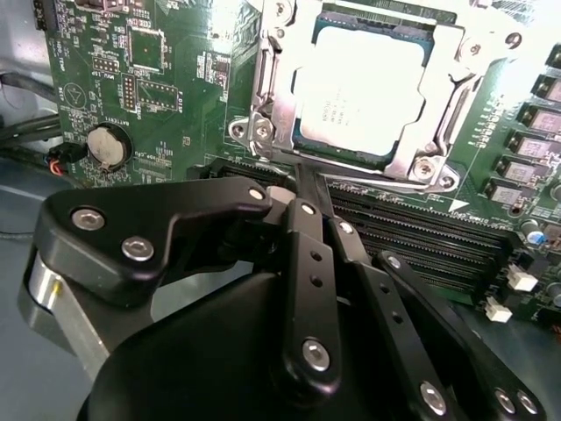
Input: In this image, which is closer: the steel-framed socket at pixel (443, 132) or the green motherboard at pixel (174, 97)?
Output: That's the steel-framed socket.
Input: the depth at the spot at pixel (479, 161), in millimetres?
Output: I'd say 142 millimetres.
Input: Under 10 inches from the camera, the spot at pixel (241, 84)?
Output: yes
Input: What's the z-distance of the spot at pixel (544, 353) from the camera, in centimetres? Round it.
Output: The camera is 16 centimetres from the spot at pixel (544, 353).
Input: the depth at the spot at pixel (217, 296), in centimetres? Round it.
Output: The depth is 8 centimetres.
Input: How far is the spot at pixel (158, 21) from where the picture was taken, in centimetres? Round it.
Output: Depth: 14 centimetres.
